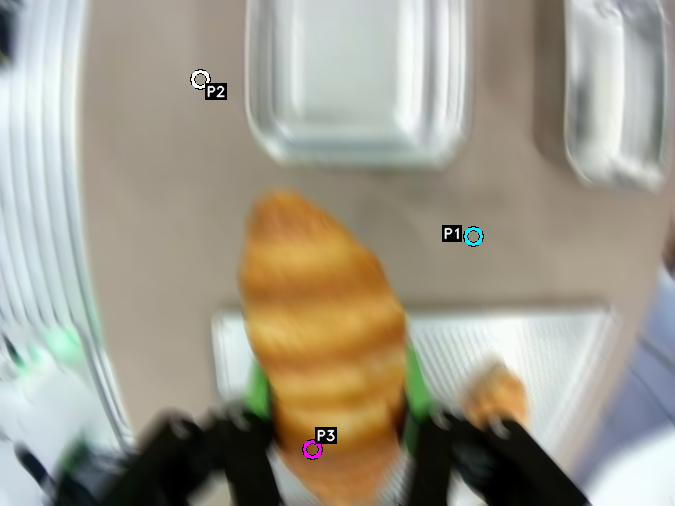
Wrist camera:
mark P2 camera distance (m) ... 0.235
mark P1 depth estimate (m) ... 0.299
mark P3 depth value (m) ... 0.108
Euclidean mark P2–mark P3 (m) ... 0.242
